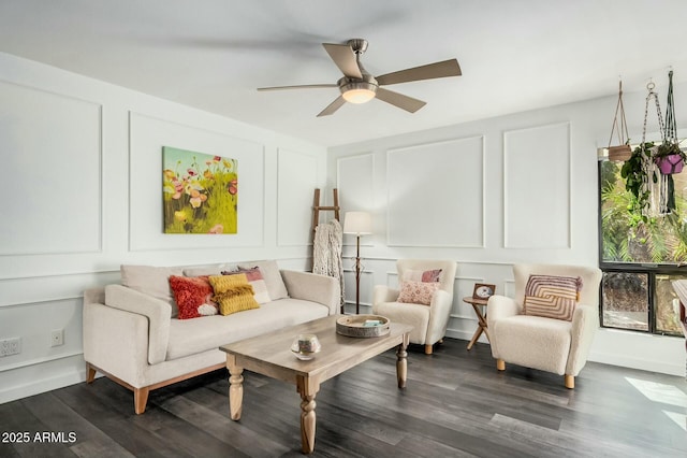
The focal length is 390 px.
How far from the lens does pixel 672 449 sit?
2.08m

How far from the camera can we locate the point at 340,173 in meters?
5.47

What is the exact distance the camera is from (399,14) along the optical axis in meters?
2.23

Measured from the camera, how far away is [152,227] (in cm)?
358

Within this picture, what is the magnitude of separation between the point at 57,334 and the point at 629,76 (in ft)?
16.1

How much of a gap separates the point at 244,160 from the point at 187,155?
71 centimetres

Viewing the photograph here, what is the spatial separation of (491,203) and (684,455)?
2.63m

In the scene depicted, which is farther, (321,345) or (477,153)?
(477,153)

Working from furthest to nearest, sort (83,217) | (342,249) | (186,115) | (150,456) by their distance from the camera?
1. (342,249)
2. (186,115)
3. (83,217)
4. (150,456)

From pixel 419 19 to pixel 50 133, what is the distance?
2.78m

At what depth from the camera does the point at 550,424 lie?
93.1 inches

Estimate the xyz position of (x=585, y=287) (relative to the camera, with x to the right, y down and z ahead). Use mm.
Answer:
(2079, 502, 3357)

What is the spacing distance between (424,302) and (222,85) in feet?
9.07

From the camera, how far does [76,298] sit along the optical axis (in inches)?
121

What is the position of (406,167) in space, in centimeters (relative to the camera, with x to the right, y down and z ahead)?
(78, -76, 484)

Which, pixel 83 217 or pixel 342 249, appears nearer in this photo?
pixel 83 217

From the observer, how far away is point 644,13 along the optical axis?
223 centimetres

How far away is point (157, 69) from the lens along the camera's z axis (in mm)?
2975

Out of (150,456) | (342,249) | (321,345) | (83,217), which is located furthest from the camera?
(342,249)

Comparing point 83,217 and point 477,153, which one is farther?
point 477,153

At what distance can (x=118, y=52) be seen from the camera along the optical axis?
8.83ft

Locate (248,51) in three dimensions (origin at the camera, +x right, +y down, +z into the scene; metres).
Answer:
(-0.65, -1.21, 2.67)

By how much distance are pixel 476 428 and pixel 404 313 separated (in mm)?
1555
